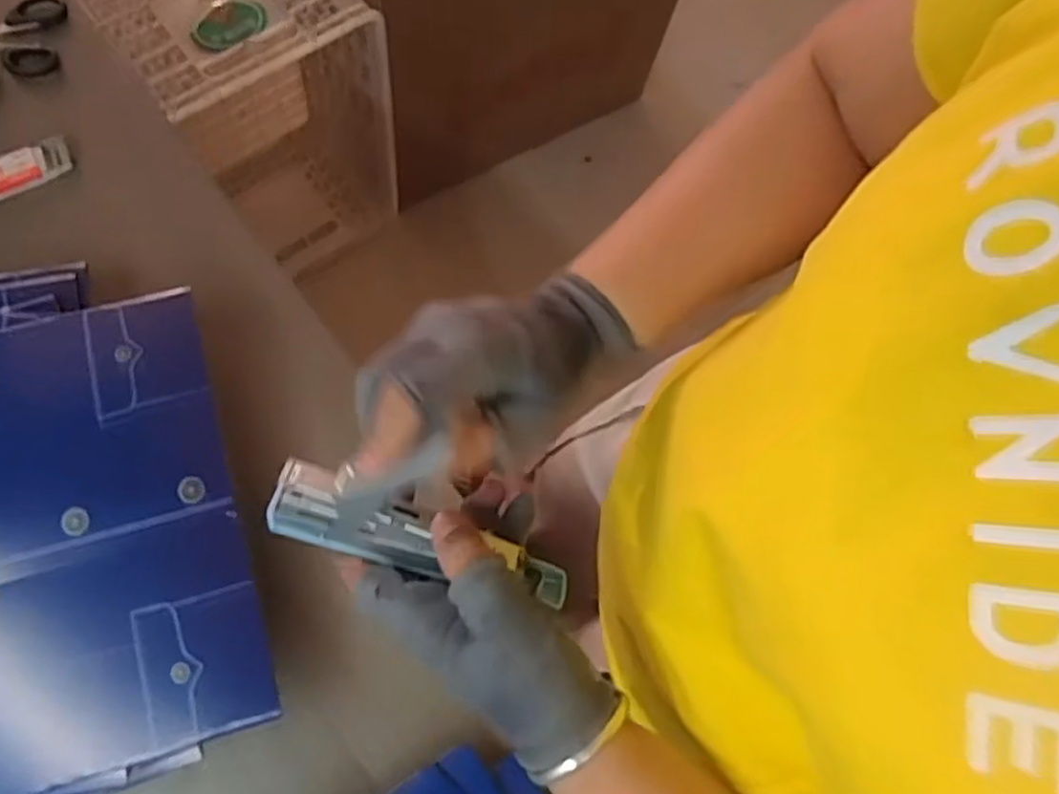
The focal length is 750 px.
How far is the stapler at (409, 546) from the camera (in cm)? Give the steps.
Endpoints: (272, 493), (568, 592)
True span ≈ 15.8 cm
Span in pixels = √((568 − 272)² + (592 − 493)²) = 312 px
Distance = focal length × true span ÷ span in pixels = 750 × 15.8 ÷ 312 = 38.0 cm
